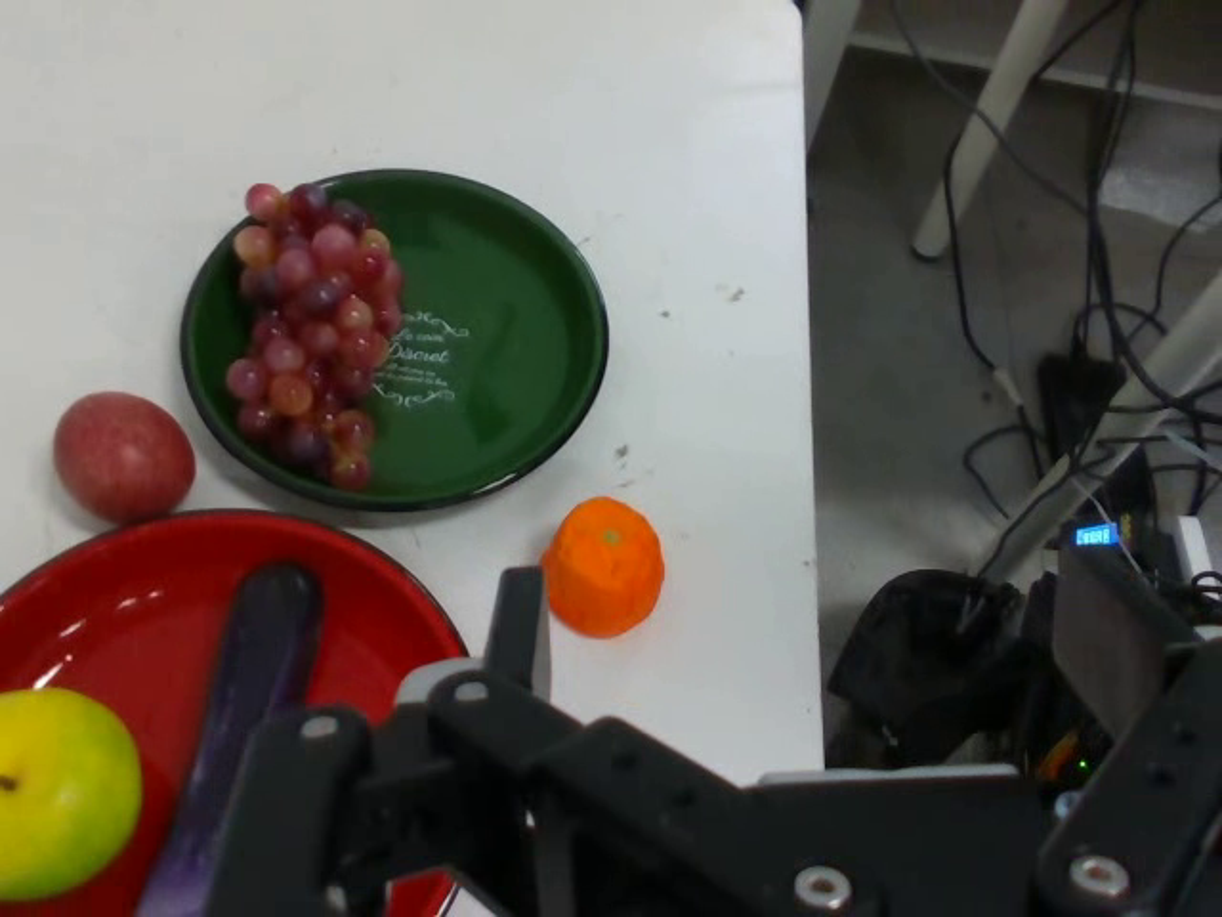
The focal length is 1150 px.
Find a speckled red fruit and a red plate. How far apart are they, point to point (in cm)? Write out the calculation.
Speckled red fruit: pixel (125, 459), depth ≈ 52.6 cm
Red plate: pixel (117, 621), depth ≈ 53.7 cm
Difference across the image ≈ 7.5 cm
Depth difference = 53.7 - 52.6 = 1.1 cm
Distance = √(difference across the image² + depth difference²) = √(7.5² + 1.1²) = 7.6 cm
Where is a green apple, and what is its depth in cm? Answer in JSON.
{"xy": [69, 759], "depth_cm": 45.1}
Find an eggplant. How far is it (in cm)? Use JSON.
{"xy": [270, 644], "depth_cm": 50.7}
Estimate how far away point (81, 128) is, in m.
0.69
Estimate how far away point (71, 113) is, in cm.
69.4
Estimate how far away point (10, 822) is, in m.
0.43
